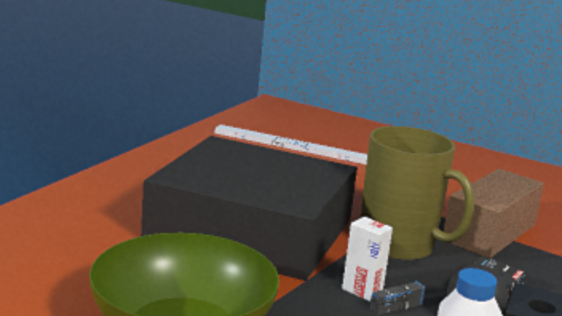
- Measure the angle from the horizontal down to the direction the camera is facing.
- Approximately 20 deg
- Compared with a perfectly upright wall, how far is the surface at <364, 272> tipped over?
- Approximately 1 deg
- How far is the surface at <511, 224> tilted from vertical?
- Approximately 0 deg
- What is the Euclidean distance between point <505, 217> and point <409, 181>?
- Approximately 13.6cm
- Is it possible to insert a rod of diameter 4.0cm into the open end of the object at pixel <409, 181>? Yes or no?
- Yes
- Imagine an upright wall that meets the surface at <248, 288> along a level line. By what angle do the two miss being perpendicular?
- Approximately 50 deg
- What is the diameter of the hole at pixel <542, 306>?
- Approximately 2.5cm
